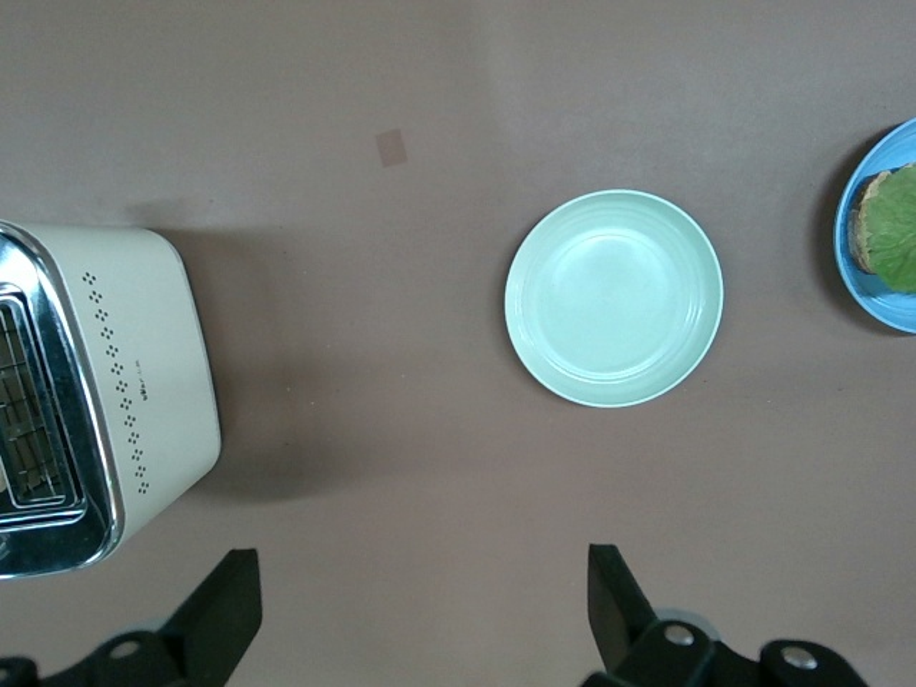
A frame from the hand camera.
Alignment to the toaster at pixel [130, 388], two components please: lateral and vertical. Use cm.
left 23.7 centimetres, up 1.1 centimetres
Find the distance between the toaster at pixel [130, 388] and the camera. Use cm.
around 41.1 centimetres
